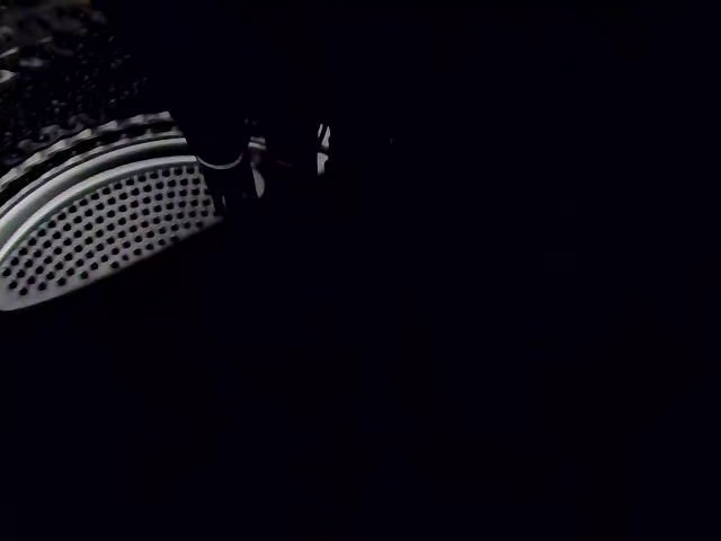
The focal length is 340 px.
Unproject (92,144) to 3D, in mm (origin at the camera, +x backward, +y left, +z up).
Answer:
(-379, 308, 152)

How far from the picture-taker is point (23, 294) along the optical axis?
40.7 cm

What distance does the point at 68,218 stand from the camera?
40.7cm

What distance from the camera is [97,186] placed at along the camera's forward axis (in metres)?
0.404

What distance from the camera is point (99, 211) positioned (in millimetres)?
410

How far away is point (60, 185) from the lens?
0.395 metres

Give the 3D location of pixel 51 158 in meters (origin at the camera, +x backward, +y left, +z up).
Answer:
(-0.381, 0.358, 0.138)

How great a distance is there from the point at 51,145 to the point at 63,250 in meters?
0.121

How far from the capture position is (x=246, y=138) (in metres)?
0.138

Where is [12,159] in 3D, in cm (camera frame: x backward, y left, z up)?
(-36.9, 39.2, 13.4)

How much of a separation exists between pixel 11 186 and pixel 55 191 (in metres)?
0.044

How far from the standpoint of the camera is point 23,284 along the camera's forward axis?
0.405 meters

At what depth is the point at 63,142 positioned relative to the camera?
14.67 inches

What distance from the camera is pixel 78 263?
0.419 m
